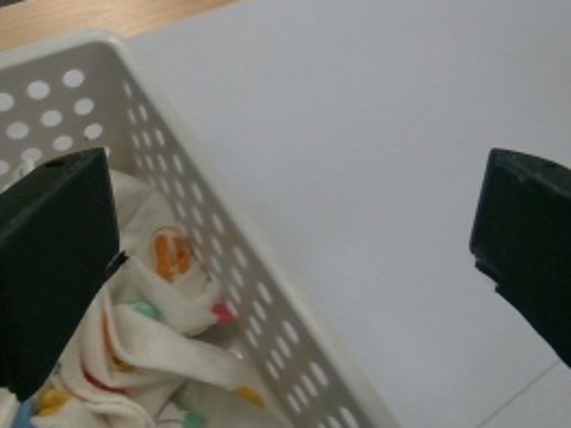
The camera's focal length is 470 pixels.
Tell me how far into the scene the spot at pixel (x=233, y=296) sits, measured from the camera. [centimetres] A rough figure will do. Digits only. 18
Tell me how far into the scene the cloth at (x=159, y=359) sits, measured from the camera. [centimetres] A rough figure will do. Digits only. 16
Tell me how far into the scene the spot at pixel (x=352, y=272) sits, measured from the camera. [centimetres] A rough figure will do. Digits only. 24
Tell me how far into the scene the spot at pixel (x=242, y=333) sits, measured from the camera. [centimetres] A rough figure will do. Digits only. 20
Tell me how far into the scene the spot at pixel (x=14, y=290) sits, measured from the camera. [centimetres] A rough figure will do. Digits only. 7
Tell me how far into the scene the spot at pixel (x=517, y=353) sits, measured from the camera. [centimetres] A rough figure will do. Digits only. 22
